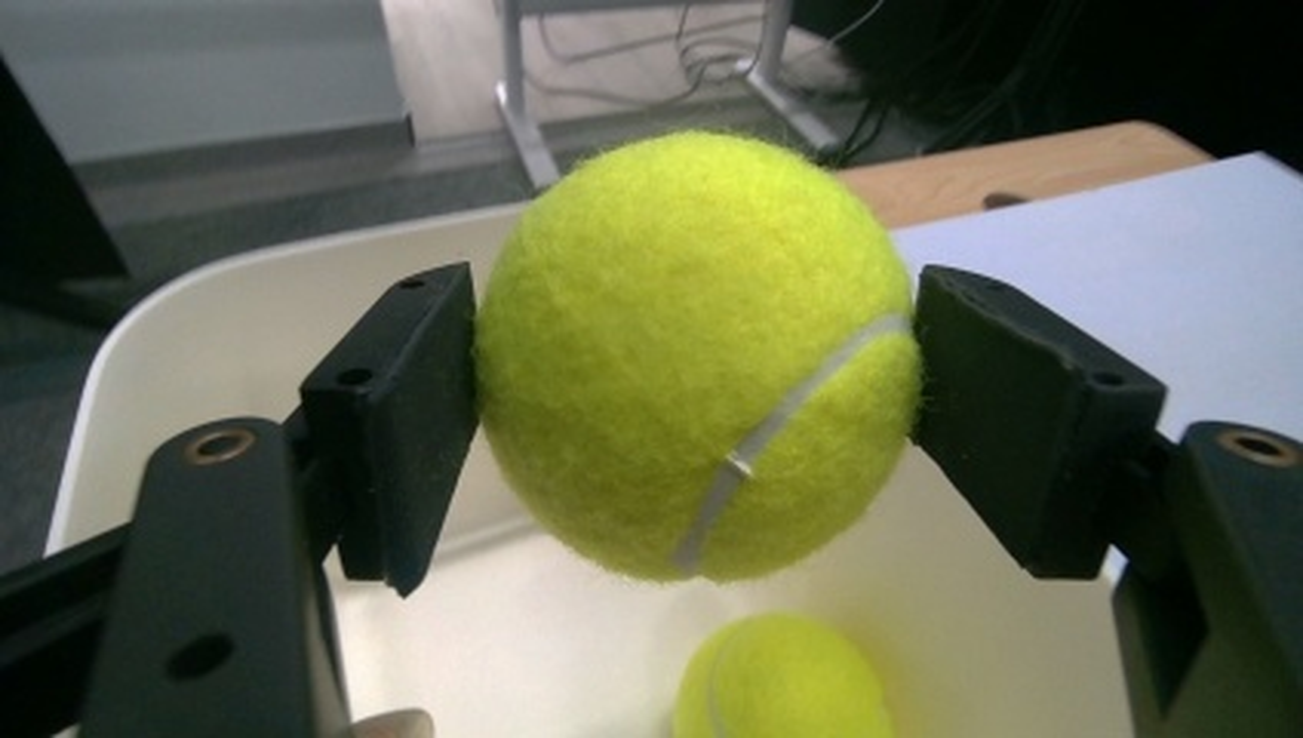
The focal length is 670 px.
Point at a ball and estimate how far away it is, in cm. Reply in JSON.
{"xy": [699, 355], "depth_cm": 8.5}
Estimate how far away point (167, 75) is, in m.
1.36
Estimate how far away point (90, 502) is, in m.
0.14
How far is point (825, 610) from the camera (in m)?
0.23
